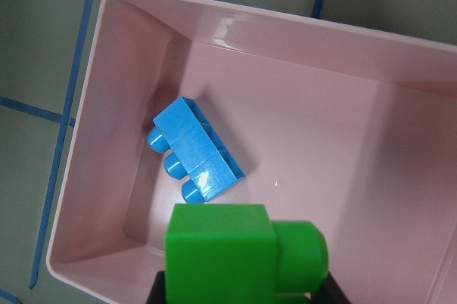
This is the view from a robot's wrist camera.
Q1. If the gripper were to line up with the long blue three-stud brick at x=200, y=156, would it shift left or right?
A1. For the long blue three-stud brick at x=200, y=156, it's left.

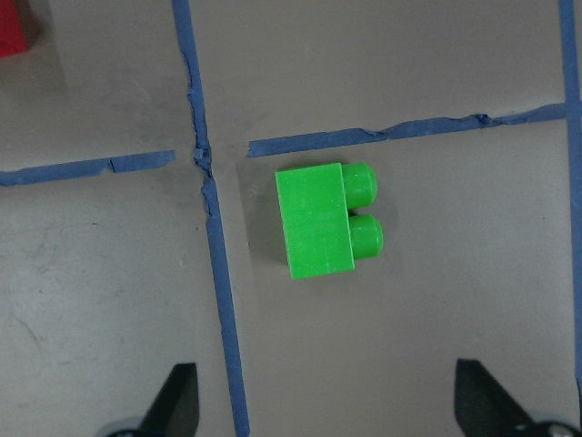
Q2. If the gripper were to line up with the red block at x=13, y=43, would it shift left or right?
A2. For the red block at x=13, y=43, it's left.

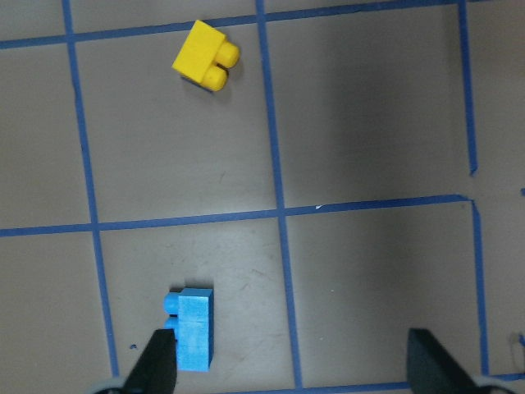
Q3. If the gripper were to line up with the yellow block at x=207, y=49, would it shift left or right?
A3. For the yellow block at x=207, y=49, it's left.

